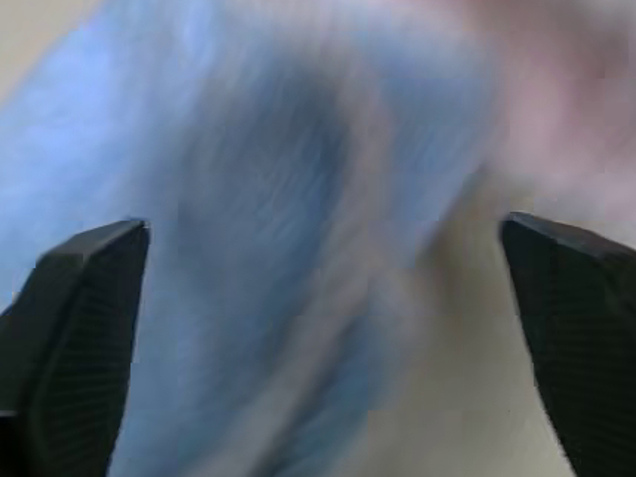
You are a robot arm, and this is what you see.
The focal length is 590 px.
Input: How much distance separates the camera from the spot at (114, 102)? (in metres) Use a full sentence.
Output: The camera's distance to the spot at (114, 102) comes out to 0.171 m.
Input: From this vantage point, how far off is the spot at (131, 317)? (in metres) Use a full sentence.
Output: Measured from the camera, the spot at (131, 317) is 0.090 m away.
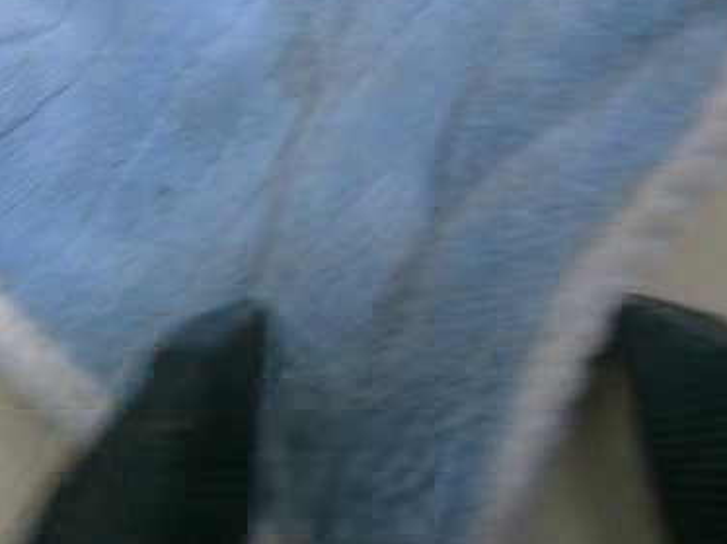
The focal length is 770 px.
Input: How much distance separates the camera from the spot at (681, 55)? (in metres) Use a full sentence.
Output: The camera's distance to the spot at (681, 55) comes out to 0.100 m.
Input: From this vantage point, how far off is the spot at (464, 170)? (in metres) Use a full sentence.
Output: Measured from the camera, the spot at (464, 170) is 0.103 m away.
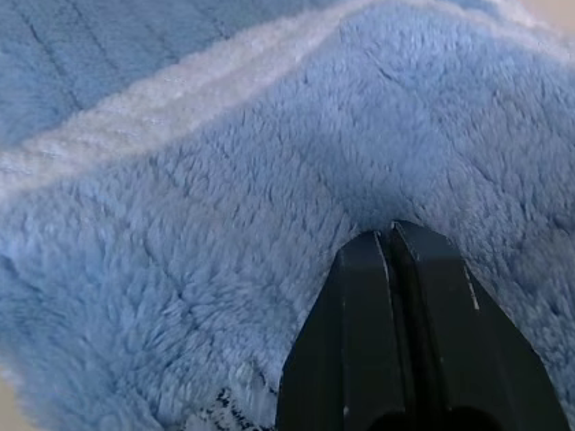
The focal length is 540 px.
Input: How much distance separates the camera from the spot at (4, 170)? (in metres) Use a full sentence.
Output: The camera's distance to the spot at (4, 170) comes out to 0.100 m.
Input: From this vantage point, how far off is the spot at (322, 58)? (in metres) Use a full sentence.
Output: Measured from the camera, the spot at (322, 58) is 0.115 m away.
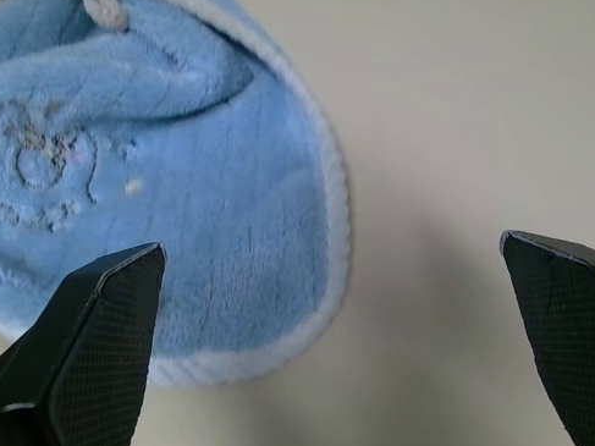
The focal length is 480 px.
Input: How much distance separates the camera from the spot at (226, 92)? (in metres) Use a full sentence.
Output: The camera's distance to the spot at (226, 92) comes out to 0.199 m.
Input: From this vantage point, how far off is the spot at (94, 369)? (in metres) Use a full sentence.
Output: Measured from the camera, the spot at (94, 369) is 0.066 m away.
